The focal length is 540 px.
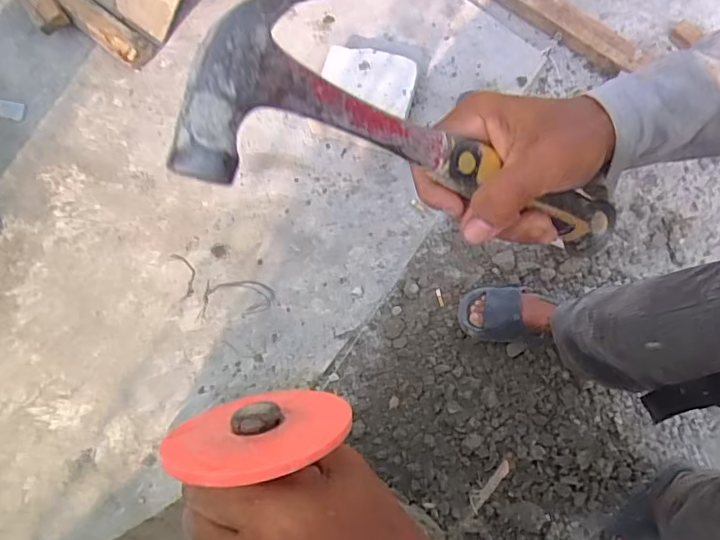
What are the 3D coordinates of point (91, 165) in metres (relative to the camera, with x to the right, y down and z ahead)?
(-0.612, -0.246, 1.315)

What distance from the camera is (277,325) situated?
1.186 m

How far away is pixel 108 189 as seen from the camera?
1.297 m

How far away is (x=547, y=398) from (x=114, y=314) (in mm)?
947

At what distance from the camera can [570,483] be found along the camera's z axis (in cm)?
111.5

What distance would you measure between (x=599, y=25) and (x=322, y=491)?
140.9 centimetres

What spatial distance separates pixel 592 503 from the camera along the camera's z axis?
43.85 inches

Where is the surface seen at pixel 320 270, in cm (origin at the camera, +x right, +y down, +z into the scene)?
(-8.1, -0.1, 119.9)

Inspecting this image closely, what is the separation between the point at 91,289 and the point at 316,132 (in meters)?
0.603

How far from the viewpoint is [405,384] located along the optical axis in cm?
116.3

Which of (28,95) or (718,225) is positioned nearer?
(718,225)

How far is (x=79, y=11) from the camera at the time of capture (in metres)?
1.359

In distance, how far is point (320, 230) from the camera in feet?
4.006

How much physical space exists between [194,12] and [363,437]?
44.93 inches

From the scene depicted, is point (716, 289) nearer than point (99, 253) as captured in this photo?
Yes

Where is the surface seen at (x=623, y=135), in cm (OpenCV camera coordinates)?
(15.6, -8.0, 29.8)

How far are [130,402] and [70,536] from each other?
0.266m

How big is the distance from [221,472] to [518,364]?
1.029m

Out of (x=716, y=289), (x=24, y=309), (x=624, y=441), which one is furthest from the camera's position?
(x=24, y=309)

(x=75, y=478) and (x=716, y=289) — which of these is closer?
(x=716, y=289)

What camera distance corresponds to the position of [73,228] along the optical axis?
1285mm

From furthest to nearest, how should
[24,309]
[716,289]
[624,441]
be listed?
[24,309], [624,441], [716,289]

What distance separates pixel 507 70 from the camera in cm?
127.1
